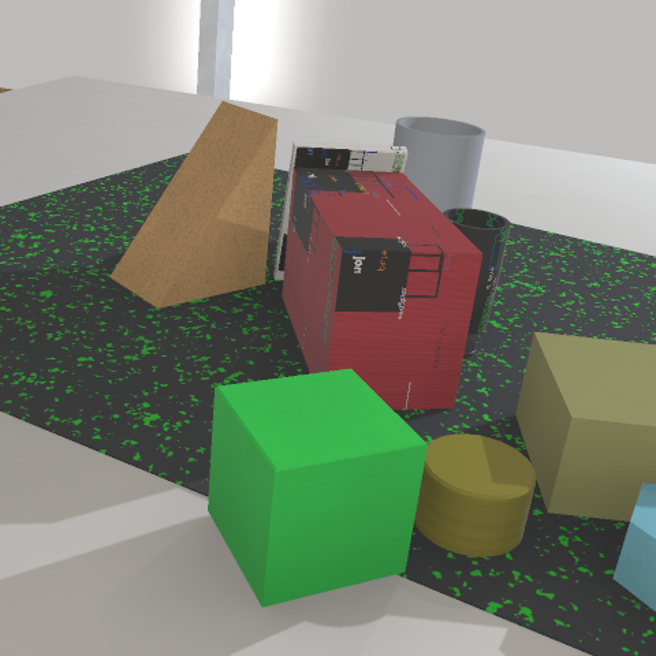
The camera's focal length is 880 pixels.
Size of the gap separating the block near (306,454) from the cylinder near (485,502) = 1.4 cm
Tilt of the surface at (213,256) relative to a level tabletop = 90°
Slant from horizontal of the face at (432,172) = 90°
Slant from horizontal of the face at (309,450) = 0°
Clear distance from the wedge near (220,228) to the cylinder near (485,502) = 16.5 cm
